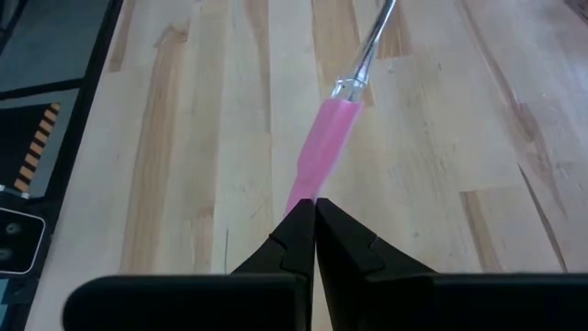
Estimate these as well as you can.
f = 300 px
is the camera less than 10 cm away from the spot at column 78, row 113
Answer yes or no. no
